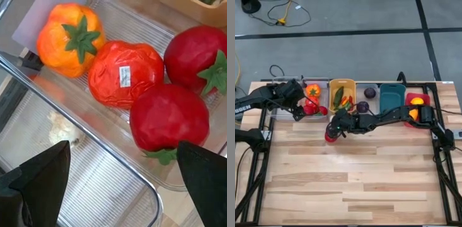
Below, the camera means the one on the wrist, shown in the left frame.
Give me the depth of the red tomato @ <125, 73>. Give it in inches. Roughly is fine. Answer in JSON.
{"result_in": 8}
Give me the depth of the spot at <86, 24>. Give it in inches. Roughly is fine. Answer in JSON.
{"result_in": 8}
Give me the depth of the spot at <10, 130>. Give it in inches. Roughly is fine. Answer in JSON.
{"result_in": 12}
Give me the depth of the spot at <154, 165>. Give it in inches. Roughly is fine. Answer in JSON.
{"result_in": 10}
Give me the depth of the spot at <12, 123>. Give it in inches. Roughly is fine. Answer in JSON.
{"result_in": 12}
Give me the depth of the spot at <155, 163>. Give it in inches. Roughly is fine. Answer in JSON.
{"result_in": 10}
